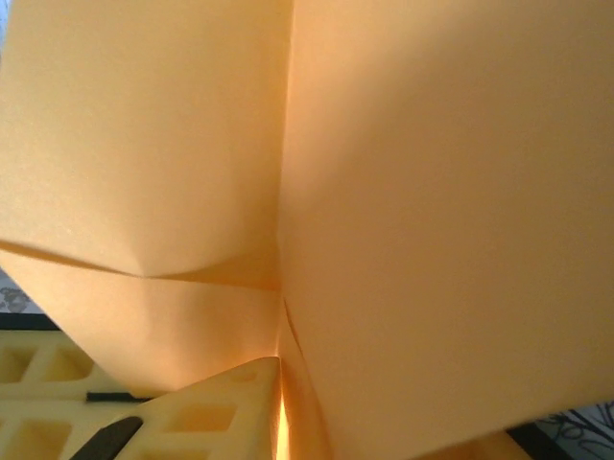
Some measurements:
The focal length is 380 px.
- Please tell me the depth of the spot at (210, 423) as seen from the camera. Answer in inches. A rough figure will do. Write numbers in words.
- Three inches.
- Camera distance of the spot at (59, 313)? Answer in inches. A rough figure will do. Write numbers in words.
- Three inches.
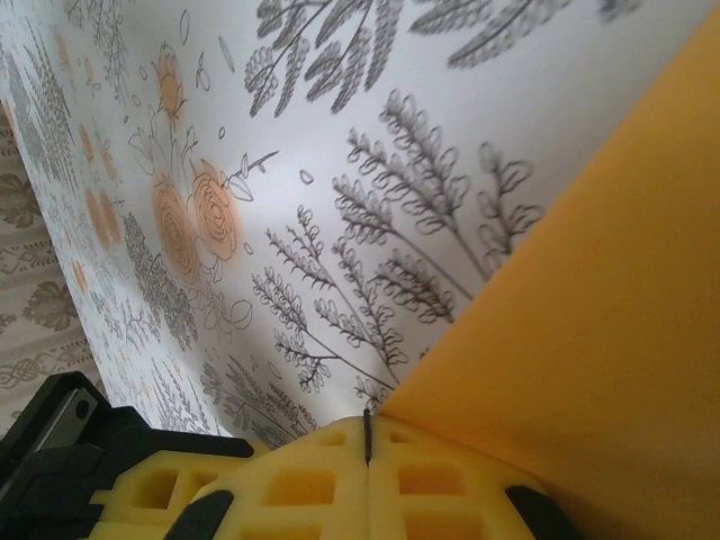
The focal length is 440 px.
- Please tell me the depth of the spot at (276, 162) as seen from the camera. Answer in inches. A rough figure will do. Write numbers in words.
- Four inches.
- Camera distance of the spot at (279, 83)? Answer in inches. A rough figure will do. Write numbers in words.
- Three inches.
